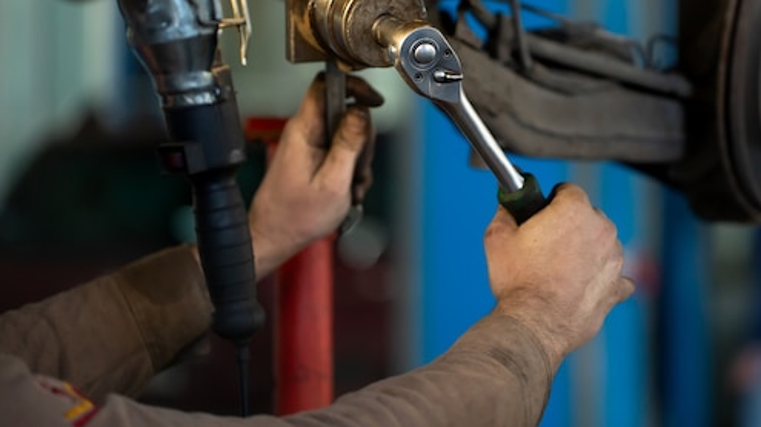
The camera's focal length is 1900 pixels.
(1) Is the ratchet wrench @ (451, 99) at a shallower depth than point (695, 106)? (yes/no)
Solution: yes
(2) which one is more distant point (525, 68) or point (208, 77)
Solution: Point (525, 68) is further away.
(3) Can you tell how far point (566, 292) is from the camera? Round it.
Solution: I'd estimate 1.4 m.
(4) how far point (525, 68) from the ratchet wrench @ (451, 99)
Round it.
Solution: Roughly 0.3 m in a straight line.
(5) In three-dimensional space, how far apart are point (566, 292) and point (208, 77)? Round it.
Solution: The distance is about 0.3 m.
